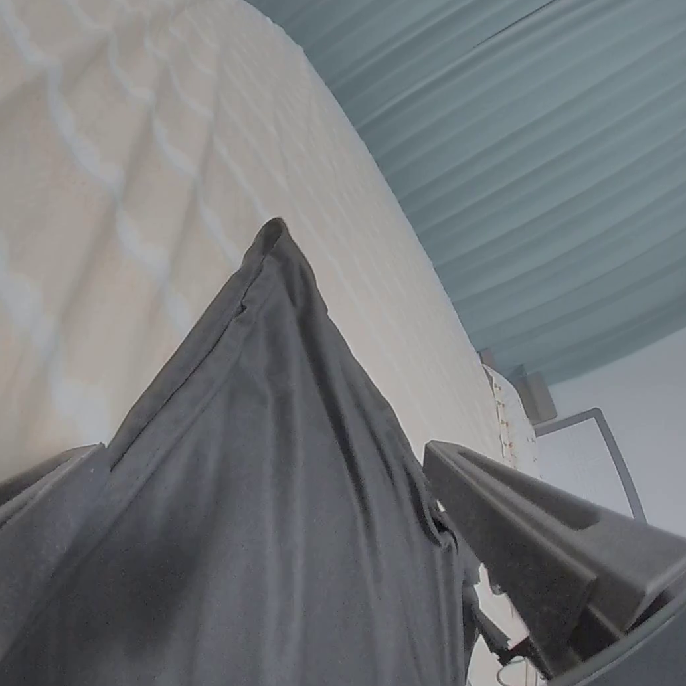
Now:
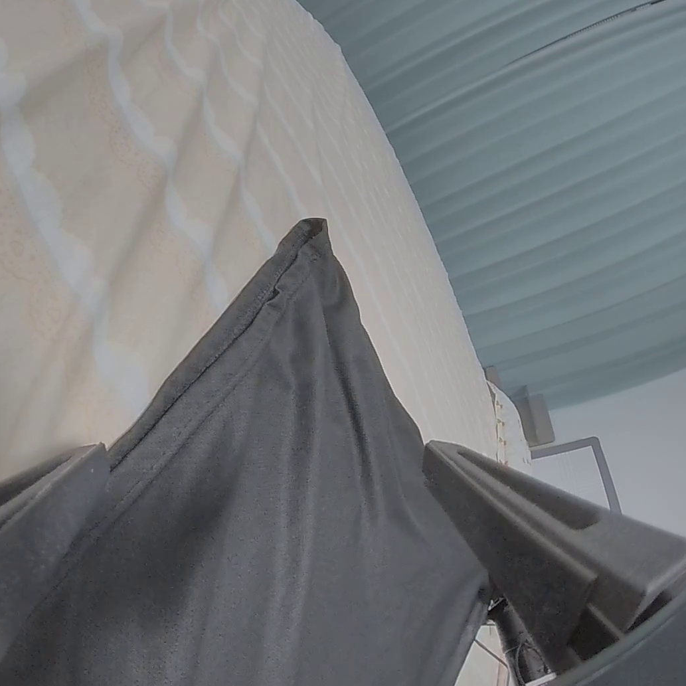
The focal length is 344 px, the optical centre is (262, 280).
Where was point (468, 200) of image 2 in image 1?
[445, 187]
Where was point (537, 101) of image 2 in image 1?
[504, 82]
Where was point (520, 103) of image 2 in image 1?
[487, 86]
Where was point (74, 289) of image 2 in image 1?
[25, 330]
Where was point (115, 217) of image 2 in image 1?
[64, 251]
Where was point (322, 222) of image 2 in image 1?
[280, 227]
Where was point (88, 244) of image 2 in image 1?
[37, 282]
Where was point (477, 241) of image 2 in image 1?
[458, 227]
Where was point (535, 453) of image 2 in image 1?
[539, 431]
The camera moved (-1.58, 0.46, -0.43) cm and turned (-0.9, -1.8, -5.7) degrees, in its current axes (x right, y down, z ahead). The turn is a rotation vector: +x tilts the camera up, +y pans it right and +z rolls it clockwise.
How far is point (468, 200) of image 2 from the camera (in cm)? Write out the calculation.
Same point in image 1: (445, 187)
Lens distortion: too large to triangulate
Estimated depth ≈ 136.4 cm
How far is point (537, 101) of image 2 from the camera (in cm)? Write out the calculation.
Same point in image 1: (504, 82)
Lens distortion: too large to triangulate
Estimated depth ≈ 108.4 cm
